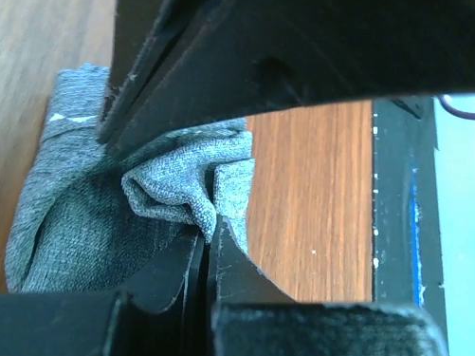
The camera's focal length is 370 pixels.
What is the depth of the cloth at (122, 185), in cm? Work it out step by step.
Physical size ≈ 8.2 cm
Edges: (27, 176), (248, 197)
Size in pixels = √((248 - 27)² + (197 - 176)²) = 222 px
Depth = focal length · physical size / size in pixels = 370 · 8.2 / 222 = 13.7 cm
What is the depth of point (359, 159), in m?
0.301
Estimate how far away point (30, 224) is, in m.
0.126
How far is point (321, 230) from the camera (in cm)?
24.7
